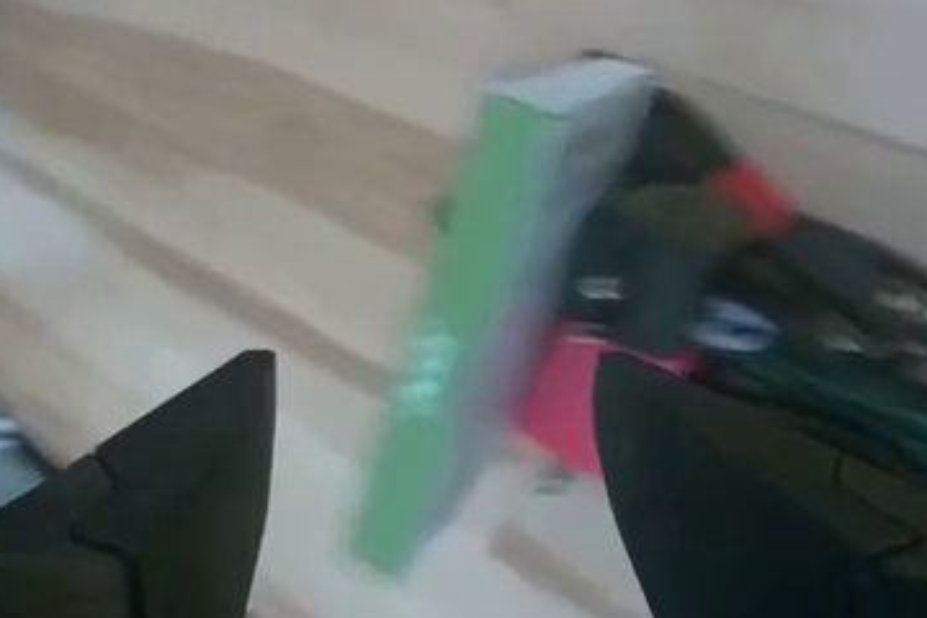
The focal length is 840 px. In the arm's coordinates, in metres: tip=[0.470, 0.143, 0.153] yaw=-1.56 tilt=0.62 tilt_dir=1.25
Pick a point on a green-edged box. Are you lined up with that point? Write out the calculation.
Green-edged box: at (498, 325)
Spot straight below the gripper: (647, 259)
Gap right in the image: about -0.019 m
Gap up in the image: about -0.010 m
Image right, in the arm's axes = (cos(yaw), sin(yaw)) = (cos(-1.56), sin(-1.56)) = (0.011, -1.000)
Image up, in the arm's axes = (-sin(yaw), cos(yaw)) = (1.000, 0.011)
Move = gap right * image right + gap up * image up = -0.019 * (0.011, -1.000) + (-0.010) * (1.000, 0.011) = (-0.010, 0.019) m
New position = tip + move = (0.470, 0.143) + (-0.010, 0.019) = (0.460, 0.162) m
Length of the move = sqrt((-0.010)^2 + 0.019^2) = 0.021 m
Lined up (within 0.02 m)? 0.021 >= 0.02, so no
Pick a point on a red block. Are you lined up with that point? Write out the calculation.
Red block: at (570, 392)
Spot straight below the gripper: (647, 259)
Gap right in the image: about -0.020 m
Gap up in the image: about -0.039 m
Image right, in the arm's axes = (cos(yaw), sin(yaw)) = (cos(-1.56), sin(-1.56)) = (0.011, -1.000)
Image up, in the arm's axes = (-sin(yaw), cos(yaw)) = (1.000, 0.011)
Move = gap right * image right + gap up * image up = -0.020 * (0.011, -1.000) + (-0.039) * (1.000, 0.011) = (-0.039, 0.020) m
New position = tip + move = (0.470, 0.143) + (-0.039, 0.020) = (0.431, 0.163) m
Length of the move = sqrt((-0.039)^2 + 0.020^2) = 0.044 m
Lined up (within 0.02 m)? 0.044 >= 0.02, so no
